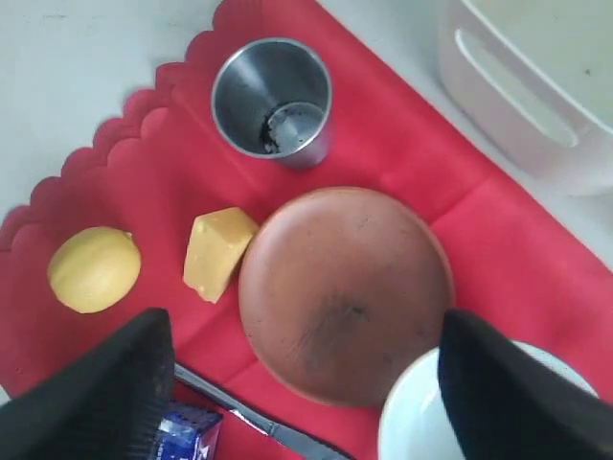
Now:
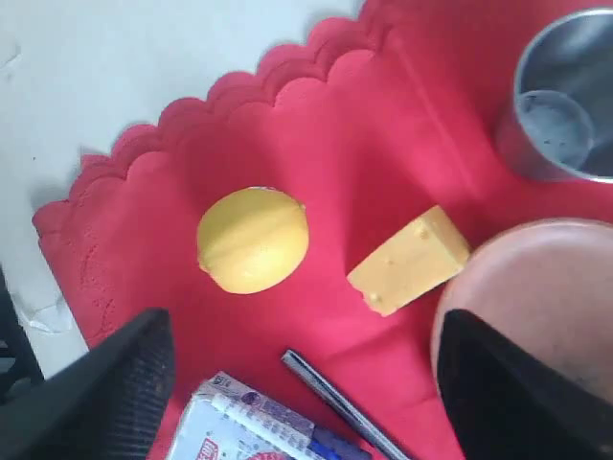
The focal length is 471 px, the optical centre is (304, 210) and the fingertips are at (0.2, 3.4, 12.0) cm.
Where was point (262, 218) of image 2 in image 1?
[86, 249]
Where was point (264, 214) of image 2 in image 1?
[87, 245]
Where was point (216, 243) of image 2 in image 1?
[55, 276]
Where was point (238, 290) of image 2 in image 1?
[88, 310]
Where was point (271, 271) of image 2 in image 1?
[110, 289]
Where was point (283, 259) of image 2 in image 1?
[117, 277]
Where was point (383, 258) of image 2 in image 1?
[193, 256]
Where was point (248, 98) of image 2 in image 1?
[88, 165]
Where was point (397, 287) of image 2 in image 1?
[211, 277]
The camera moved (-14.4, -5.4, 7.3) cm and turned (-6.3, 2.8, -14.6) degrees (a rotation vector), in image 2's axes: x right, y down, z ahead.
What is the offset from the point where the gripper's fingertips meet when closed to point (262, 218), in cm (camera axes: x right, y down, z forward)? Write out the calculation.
Same point in image 1: (86, 249)
Lens distortion: small
Corrected for the turn = (86, 249) rotated by (6.3, -2.8, 14.6) degrees = (61, 137)
Parallax in x = 61 - 262 = -201 px
Pixels from centre = 61 - 304 = -243 px
Depth = (focal length * move right - pixels from centre * move ahead) / parallax = (471 * (-14.4) - (-243) * 7.3) / (-201) = (-6782.4 - (-1773.9)) / (-201) = -5008.5 / (-201) = 24.9 cm
Right of the camera = (x - centre x) * depth / focal length = (262 - 304) * 24.9 / 471 = -2.2 cm
Down from the camera = (y - centre y) * depth / focal length = (218 - 210) * 24.9 / 471 = 0.4 cm
Offset = (right, down, depth) - fingertips = (-2.2, 0.4, 24.9) - (0.2, 3.4, 12.0) = (-2.4, -3.0, 12.9) cm
Would the fingertips close on that exact spot? no
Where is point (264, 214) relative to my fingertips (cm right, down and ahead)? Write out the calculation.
Same point in image 1: (87, 245)
Lens distortion: small
Corrected for the turn = (87, 245) rotated by (6.3, -2.8, 14.6) degrees = (62, 133)
Parallax in x = 62 - 264 = -202 px
Pixels from centre = 62 - 304 = -242 px
Depth = (focal length * move right - pixels from centre * move ahead) / parallax = (471 * (-14.4) - (-242) * 7.3) / (-202) = (-6782.4 - (-1766.6)) / (-202) = -5015.8 / (-202) = 24.8 cm
Right of the camera = (x - centre x) * depth / focal length = (264 - 304) * 24.8 / 471 = -2.1 cm
Down from the camera = (y - centre y) * depth / focal length = (214 - 210) * 24.8 / 471 = 0.2 cm
Offset = (right, down, depth) - fingertips = (-2.1, 0.2, 24.8) - (0.2, 3.4, 12.0) = (-2.3, -3.2, 12.8) cm
Would the fingertips close on that exact spot? no
